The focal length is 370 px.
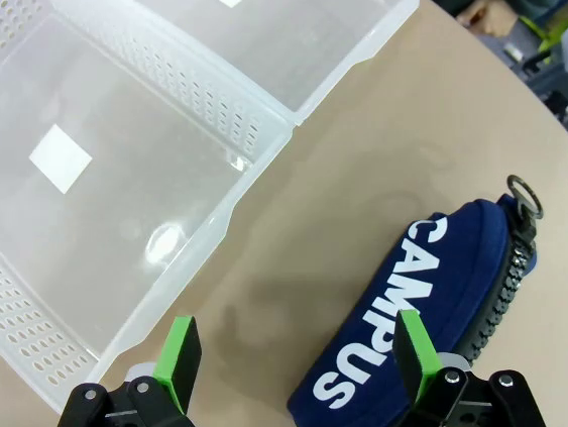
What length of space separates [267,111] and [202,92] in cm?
5.7

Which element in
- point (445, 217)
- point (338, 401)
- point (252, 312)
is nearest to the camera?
point (338, 401)

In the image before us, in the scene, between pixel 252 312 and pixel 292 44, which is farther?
pixel 292 44

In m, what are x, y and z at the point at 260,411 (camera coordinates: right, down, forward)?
(-0.018, 0.144, 0.241)

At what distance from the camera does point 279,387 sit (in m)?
0.246

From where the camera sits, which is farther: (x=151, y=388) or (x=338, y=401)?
(x=338, y=401)

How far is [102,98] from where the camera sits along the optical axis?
25.9 cm

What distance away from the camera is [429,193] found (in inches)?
11.23

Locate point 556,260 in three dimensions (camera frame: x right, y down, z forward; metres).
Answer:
(0.276, 0.048, 0.298)

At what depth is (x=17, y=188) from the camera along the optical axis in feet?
0.781

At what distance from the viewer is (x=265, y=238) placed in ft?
0.858

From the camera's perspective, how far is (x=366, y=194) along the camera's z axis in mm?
277

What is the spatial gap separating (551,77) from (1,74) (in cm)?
156.7

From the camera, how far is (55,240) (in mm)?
238

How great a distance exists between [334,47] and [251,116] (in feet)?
0.434

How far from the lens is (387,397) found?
0.174 metres

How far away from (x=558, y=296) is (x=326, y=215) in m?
0.262

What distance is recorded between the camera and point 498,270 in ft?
0.593

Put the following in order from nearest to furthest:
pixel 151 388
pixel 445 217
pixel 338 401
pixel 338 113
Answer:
1. pixel 151 388
2. pixel 338 401
3. pixel 445 217
4. pixel 338 113

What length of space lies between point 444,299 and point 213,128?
0.644 feet

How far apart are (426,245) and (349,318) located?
0.075 metres

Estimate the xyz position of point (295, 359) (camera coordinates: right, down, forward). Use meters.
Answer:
(0.008, 0.105, 0.250)
